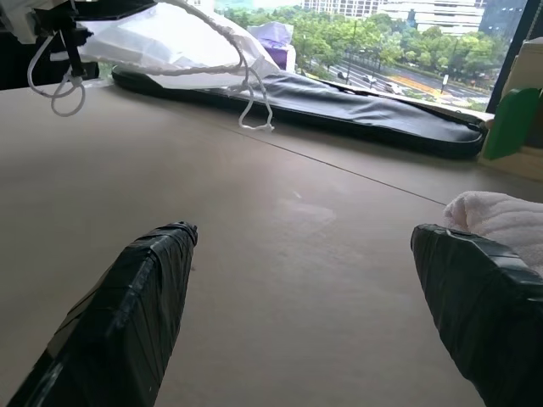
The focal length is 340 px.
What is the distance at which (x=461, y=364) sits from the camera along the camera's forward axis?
7.5cm

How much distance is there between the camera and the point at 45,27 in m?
0.269

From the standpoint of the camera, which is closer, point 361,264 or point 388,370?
point 388,370

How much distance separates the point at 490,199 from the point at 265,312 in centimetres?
16.3

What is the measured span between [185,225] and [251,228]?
0.160 metres

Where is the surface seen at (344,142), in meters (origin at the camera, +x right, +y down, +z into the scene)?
(0.099, -0.079, 0.437)

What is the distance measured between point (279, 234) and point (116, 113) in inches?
14.14

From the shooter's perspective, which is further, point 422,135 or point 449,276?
point 422,135

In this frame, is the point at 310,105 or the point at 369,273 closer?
the point at 369,273

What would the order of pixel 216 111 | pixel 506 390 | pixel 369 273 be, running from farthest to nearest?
pixel 216 111 > pixel 369 273 > pixel 506 390

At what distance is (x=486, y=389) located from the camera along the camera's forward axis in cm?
6.7

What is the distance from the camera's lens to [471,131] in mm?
413

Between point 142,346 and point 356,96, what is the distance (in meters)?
0.498

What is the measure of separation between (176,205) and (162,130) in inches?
7.55

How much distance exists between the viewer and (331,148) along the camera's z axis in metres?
0.415

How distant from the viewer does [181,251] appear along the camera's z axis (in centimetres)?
9.0

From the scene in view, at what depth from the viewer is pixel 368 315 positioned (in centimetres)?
18.9

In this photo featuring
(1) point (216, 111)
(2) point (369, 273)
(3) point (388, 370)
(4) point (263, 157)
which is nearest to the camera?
(3) point (388, 370)

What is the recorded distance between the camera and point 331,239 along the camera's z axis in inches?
9.88

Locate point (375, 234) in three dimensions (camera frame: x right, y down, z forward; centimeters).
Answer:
(8.2, 2.4, 25.8)

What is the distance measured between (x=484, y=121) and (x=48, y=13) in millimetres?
471

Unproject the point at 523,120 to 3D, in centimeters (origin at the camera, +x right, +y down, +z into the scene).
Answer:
(26.3, -8.6, 34.5)

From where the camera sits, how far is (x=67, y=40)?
28.7 cm
